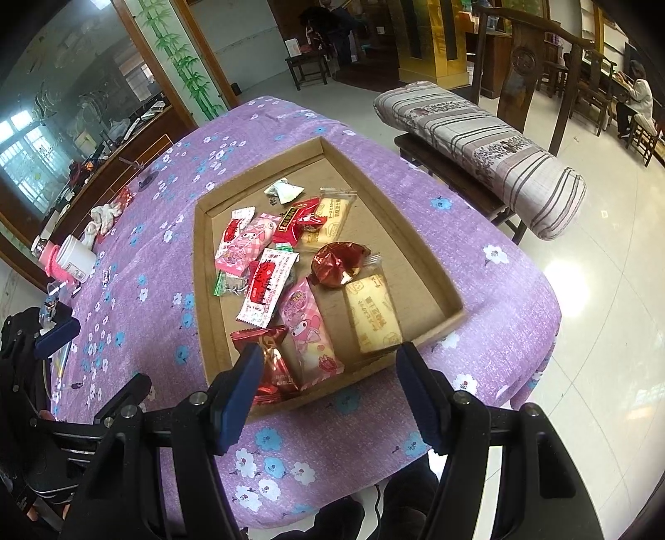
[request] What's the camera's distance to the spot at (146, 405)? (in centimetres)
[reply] About 22.7 centimeters.
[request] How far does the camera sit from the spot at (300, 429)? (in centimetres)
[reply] About 17.7 centimeters.
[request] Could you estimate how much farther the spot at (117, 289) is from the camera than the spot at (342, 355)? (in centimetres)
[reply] About 14.7 centimeters.
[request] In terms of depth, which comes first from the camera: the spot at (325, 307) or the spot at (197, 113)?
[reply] The spot at (325, 307).
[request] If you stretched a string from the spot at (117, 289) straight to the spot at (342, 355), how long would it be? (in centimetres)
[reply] About 42.6 centimeters.
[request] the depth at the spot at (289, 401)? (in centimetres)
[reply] About 17.0 centimeters.
